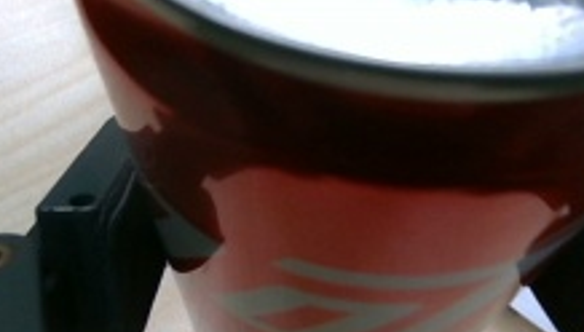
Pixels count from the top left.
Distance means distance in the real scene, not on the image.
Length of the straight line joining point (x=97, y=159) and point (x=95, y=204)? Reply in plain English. 1.3 centimetres
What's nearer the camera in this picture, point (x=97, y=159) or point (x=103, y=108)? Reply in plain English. Point (x=97, y=159) is nearer.
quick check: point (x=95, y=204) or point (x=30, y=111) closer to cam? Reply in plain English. Point (x=95, y=204) is closer.
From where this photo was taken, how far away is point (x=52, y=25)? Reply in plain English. That's 24.2 centimetres.
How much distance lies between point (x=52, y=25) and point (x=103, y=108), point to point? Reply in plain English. 5.4 centimetres or so.
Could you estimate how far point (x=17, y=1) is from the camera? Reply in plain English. Roughly 24.9 centimetres from the viewpoint.
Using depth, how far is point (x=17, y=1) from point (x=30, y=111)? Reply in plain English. approx 6.5 centimetres
